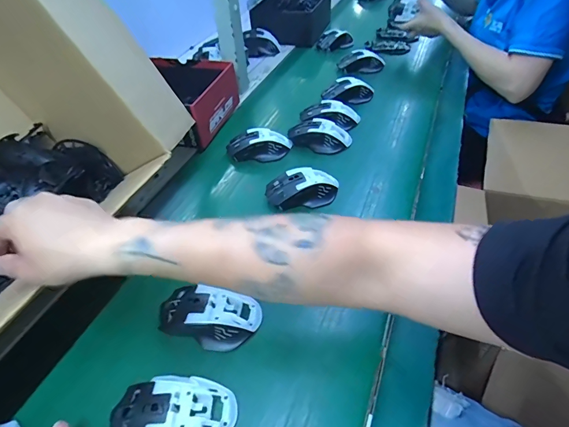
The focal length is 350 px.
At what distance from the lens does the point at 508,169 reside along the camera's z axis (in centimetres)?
77.3

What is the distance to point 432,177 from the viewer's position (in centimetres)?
58.0

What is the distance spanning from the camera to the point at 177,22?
96.6 cm

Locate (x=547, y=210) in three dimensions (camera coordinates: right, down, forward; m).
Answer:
(0.527, -0.007, 0.710)

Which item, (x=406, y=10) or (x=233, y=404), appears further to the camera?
(x=406, y=10)

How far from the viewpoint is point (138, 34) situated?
0.988 meters

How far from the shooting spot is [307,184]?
52.9 cm

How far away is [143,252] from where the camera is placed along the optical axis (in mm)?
289

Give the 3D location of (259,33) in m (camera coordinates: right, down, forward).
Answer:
(-0.067, -0.470, 0.936)

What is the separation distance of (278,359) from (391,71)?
0.756m

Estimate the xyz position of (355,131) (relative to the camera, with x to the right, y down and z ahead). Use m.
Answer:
(0.135, -0.156, 0.677)

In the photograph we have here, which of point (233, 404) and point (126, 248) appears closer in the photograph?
point (126, 248)

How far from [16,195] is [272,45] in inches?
27.84

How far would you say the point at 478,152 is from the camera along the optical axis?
1.002 meters

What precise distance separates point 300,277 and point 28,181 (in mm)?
397

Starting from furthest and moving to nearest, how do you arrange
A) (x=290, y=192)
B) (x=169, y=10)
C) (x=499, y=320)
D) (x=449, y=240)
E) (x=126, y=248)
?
(x=169, y=10) > (x=290, y=192) > (x=126, y=248) > (x=449, y=240) > (x=499, y=320)

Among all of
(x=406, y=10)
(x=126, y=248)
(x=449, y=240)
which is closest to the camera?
(x=449, y=240)

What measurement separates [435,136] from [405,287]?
476 millimetres

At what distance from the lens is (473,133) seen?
96.5 cm

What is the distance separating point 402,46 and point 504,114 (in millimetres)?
302

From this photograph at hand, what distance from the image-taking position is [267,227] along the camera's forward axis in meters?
0.299

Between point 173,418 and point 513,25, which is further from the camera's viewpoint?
point 513,25

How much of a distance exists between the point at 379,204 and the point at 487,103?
0.527 meters
